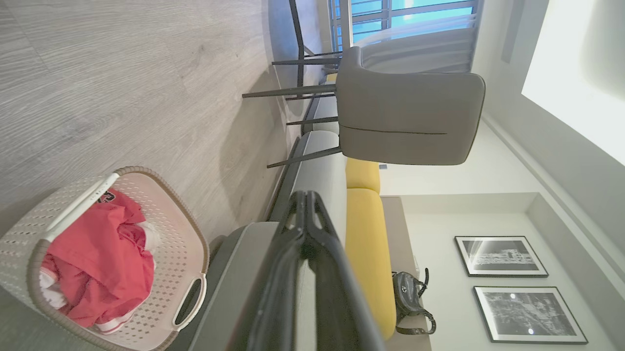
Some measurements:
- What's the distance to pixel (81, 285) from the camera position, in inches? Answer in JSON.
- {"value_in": 13.7}
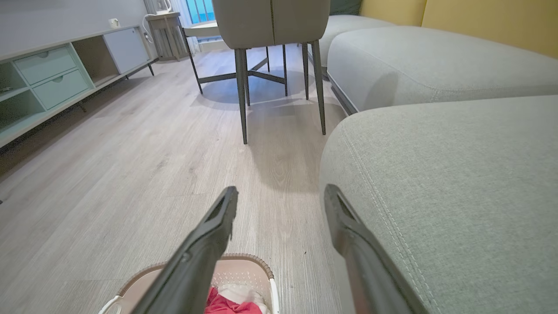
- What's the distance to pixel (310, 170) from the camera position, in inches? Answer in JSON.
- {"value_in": 31.3}
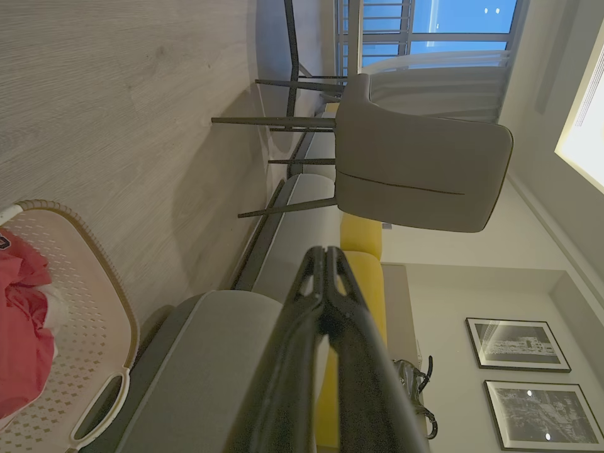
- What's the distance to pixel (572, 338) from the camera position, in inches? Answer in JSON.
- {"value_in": 81.3}
